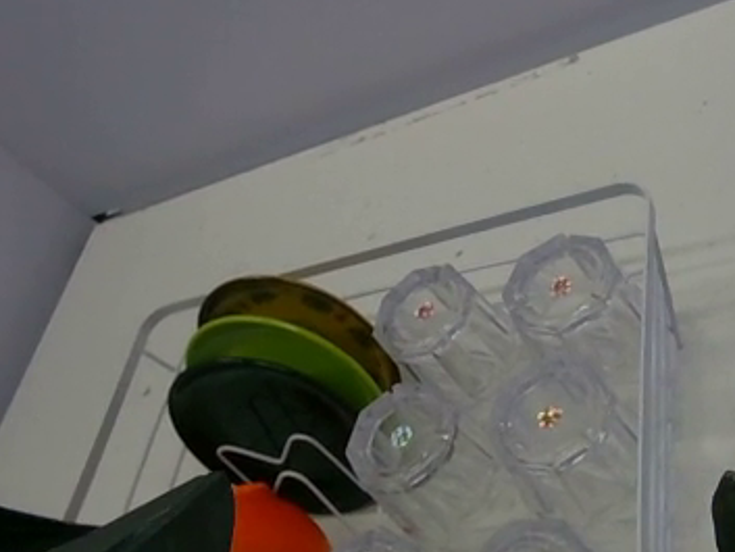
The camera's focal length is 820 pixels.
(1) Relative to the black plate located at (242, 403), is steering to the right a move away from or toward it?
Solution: away from
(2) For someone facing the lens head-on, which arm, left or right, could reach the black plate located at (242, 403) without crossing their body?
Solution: right
